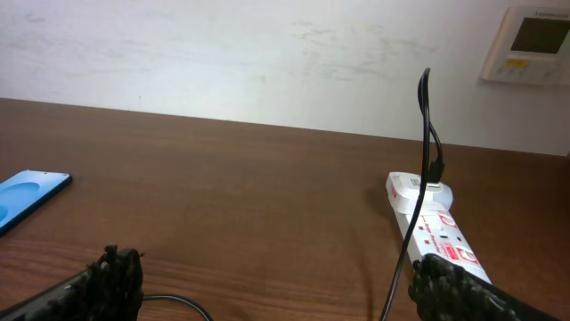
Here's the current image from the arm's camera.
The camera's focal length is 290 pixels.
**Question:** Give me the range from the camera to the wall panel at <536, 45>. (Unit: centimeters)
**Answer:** Around 51.0 centimeters.

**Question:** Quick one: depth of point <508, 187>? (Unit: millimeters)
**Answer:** The camera is 481 millimeters from point <508, 187>.

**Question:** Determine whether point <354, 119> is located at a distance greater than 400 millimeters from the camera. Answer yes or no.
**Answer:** Yes.

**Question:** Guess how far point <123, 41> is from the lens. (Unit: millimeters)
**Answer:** About 570 millimeters from the camera.

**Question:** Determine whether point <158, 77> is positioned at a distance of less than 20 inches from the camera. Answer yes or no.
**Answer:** No.

